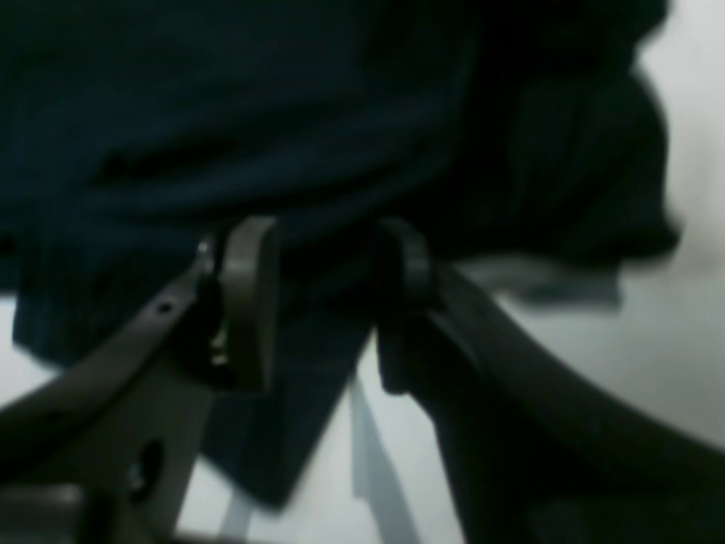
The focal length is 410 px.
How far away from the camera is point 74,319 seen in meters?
0.222

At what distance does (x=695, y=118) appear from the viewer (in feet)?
0.599

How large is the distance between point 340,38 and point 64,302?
0.214 meters

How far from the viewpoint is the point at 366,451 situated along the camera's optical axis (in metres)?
0.188

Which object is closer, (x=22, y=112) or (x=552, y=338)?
(x=552, y=338)

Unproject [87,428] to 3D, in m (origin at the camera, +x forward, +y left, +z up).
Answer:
(0.052, 0.037, -0.021)

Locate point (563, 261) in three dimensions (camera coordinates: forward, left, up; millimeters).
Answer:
(184, -83, 4)

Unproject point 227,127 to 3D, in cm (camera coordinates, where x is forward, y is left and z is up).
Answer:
(21.9, 7.4, 7.9)

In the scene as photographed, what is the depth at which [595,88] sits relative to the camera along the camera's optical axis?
18.3 cm

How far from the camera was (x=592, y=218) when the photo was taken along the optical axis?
0.178 metres

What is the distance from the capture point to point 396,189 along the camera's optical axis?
182mm

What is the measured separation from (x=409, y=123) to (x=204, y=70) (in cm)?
12.8

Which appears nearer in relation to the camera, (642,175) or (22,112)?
(642,175)

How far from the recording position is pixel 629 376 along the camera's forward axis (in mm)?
174

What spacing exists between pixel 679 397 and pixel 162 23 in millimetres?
324

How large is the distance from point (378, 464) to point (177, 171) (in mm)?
183

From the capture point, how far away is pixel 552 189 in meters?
0.178

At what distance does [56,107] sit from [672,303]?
354 millimetres

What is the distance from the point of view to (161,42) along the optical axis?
9.55 inches

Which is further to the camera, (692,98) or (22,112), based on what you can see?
(22,112)

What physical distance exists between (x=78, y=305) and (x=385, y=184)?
0.613 ft
